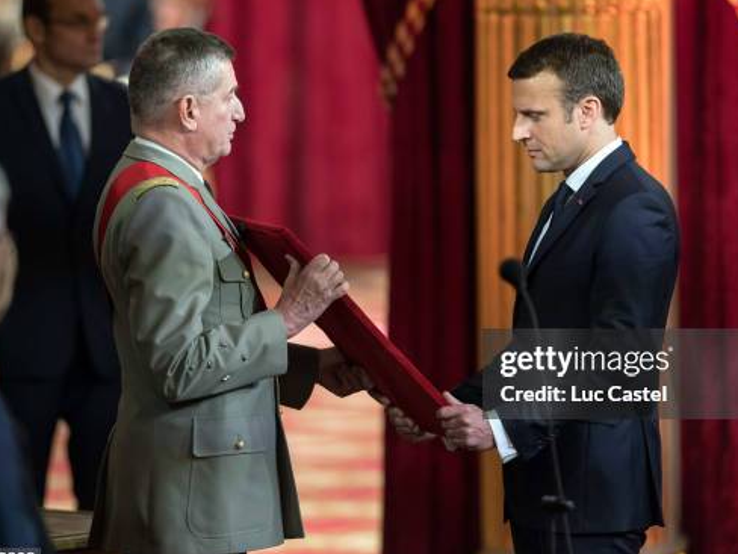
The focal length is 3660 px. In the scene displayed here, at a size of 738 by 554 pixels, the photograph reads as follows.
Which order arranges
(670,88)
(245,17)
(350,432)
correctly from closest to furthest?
(670,88), (350,432), (245,17)

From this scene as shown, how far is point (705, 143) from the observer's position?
1088 centimetres

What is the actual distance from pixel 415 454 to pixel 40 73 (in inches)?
65.8

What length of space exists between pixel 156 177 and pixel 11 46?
18877 mm

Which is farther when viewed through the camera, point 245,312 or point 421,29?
point 421,29

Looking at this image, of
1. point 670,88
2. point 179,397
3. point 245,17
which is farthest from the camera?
point 245,17

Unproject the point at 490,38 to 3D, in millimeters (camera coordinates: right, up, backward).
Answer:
(347, 678, -10426)

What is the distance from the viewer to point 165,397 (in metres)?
6.71

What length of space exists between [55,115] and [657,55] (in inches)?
67.8

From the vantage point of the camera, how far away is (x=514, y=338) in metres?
6.98

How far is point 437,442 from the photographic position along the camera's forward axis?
1099 centimetres

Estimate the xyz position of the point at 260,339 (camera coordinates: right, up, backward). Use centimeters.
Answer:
(-20, -12, -676)

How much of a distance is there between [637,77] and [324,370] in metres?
2.97

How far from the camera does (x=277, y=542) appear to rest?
7022mm

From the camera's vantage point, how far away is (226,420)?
22.5ft

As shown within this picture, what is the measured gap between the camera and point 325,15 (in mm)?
30485

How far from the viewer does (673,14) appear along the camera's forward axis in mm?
10656

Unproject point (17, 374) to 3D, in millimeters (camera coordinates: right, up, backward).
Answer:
(-990, -275, -10321)

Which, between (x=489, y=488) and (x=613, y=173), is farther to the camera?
(x=489, y=488)

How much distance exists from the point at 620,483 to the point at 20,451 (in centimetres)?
230

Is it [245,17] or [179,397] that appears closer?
[179,397]

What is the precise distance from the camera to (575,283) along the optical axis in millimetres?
6915

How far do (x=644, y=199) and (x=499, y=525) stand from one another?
160 inches
